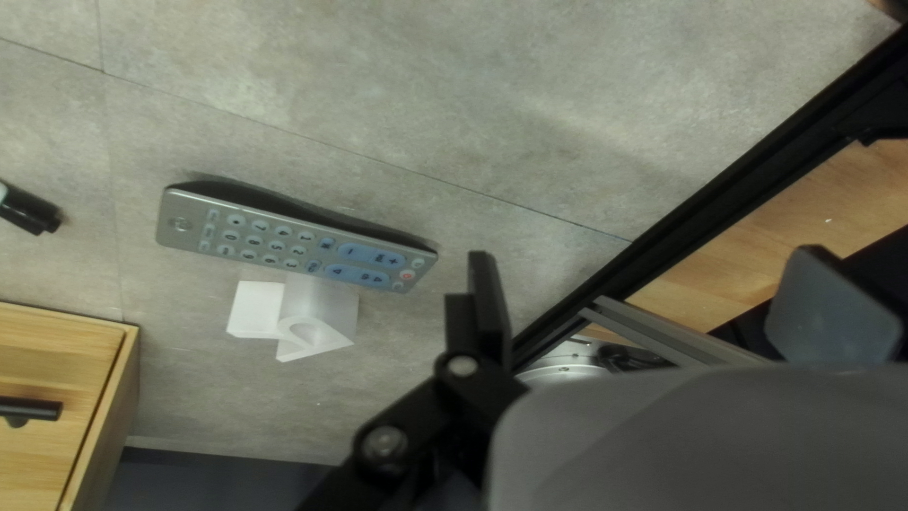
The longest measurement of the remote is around 0.15 m.
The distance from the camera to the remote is 0.26 m.
